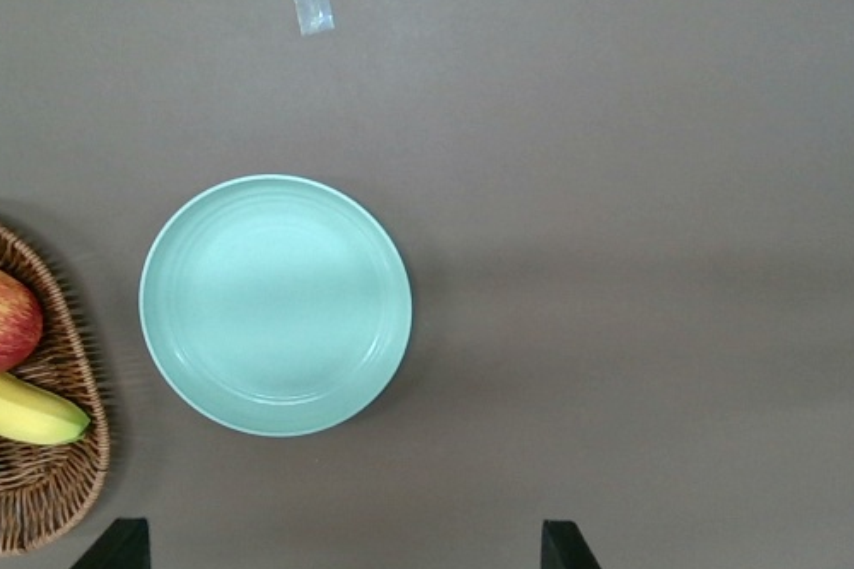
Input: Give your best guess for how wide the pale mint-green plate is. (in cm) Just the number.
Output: 19.7
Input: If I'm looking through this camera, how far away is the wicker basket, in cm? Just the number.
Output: 52.0
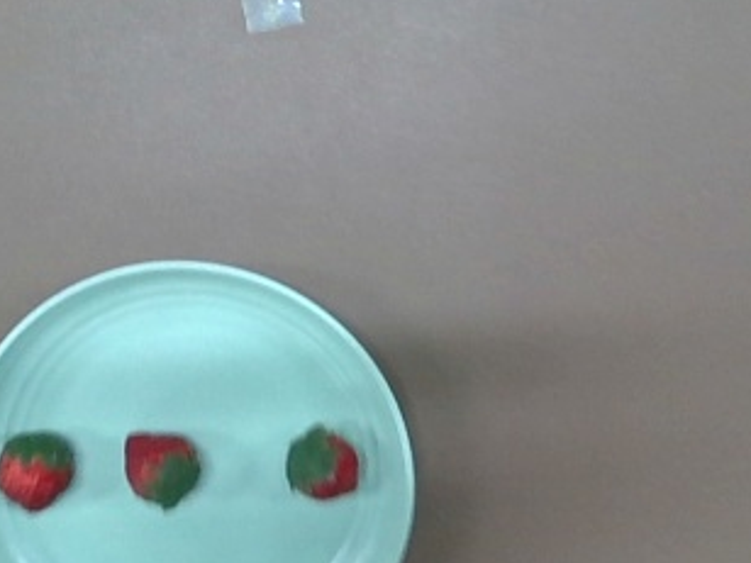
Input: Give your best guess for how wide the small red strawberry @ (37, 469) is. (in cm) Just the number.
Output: 3.2
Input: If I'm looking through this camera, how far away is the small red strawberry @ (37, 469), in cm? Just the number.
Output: 40.0
